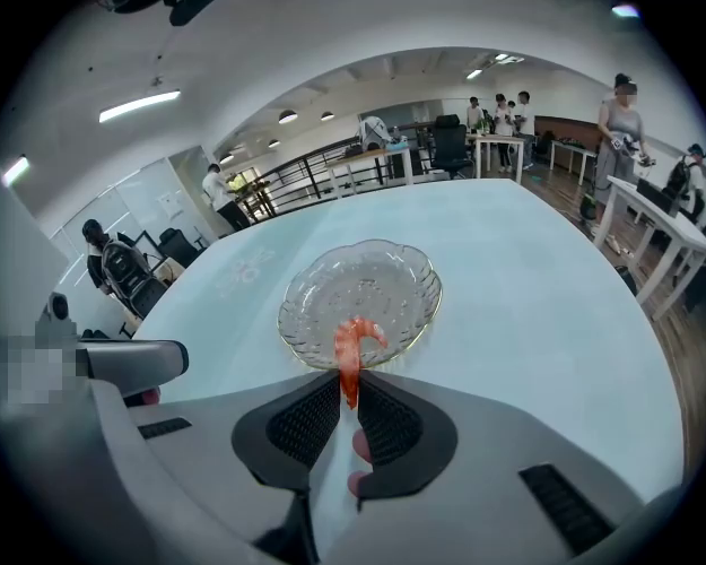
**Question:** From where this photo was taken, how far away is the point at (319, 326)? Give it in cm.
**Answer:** 17.3

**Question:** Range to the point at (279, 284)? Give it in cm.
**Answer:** 25.5

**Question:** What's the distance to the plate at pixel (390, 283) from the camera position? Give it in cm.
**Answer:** 18.4

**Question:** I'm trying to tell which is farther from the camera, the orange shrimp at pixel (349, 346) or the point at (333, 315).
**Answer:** point at (333, 315)

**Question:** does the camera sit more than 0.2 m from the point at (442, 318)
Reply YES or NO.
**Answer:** NO

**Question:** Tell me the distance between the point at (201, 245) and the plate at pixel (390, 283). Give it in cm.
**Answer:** 349.1

